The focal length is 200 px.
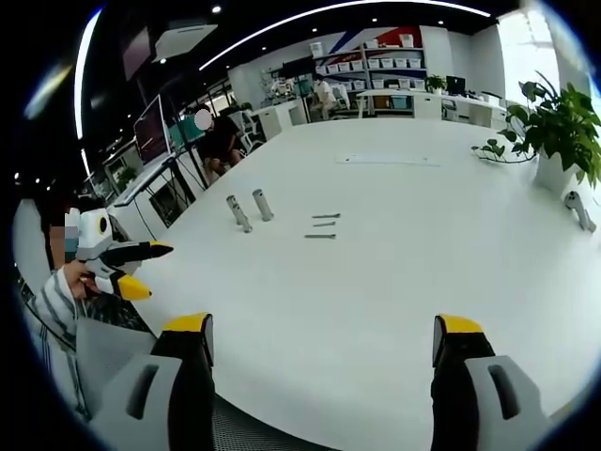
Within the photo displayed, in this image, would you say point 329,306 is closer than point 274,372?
No

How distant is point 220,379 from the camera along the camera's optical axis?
176mm

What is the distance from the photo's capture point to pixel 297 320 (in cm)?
22.7

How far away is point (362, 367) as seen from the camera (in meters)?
0.167

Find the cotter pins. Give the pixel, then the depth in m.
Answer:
[330, 224], 0.347 m

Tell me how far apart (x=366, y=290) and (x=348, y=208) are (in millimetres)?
178

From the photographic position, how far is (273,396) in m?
0.157

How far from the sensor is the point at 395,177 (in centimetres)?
41.9

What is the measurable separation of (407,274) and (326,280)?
10.9cm

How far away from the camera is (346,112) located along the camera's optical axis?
13.705 ft

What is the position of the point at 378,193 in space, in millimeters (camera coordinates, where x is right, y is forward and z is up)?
(134, 387, 76)

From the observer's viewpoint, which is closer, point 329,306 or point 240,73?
point 329,306

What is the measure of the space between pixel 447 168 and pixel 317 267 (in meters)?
0.415

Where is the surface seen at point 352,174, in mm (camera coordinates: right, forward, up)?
(96, 466, 136)

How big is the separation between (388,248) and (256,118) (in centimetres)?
381.7

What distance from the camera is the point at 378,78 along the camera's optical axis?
146.14 inches

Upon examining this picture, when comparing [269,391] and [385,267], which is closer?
[269,391]

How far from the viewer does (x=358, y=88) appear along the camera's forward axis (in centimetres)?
411.1

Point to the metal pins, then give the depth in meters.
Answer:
[263,206], 0.377 meters
